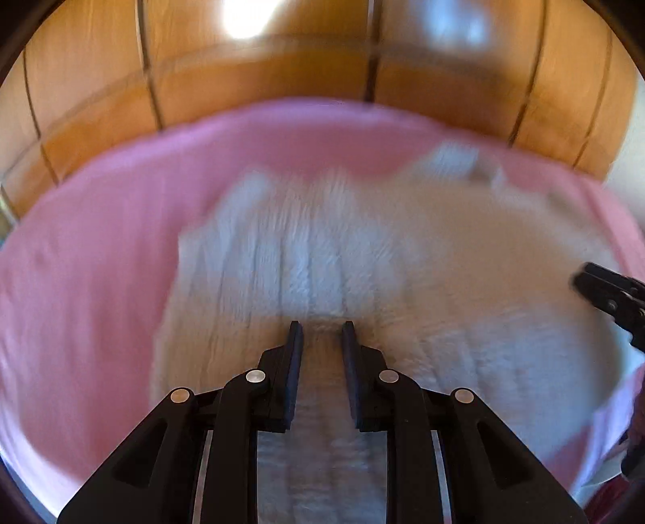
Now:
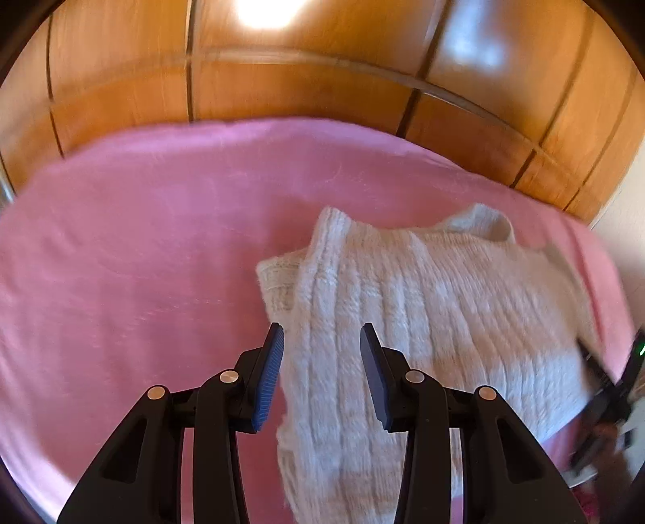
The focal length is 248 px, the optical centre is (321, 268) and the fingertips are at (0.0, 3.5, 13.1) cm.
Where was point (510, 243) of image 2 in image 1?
[496, 185]
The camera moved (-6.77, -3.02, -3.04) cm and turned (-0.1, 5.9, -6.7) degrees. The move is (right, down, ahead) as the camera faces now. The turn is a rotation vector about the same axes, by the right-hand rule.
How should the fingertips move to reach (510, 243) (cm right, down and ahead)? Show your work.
Match in image 1: (496, 185)
Lens distortion: too large to triangulate
Depth ≈ 24.1 cm
Right of the camera ≈ 23.6 cm
Down from the camera ≈ -3.1 cm
From the fingertips = (right, down, depth) - fingertips = (23.6, -3.1, 24.1) - (0.0, 3.5, 13.1) = (23.6, -6.6, 11.0) cm
Between the fingers? no
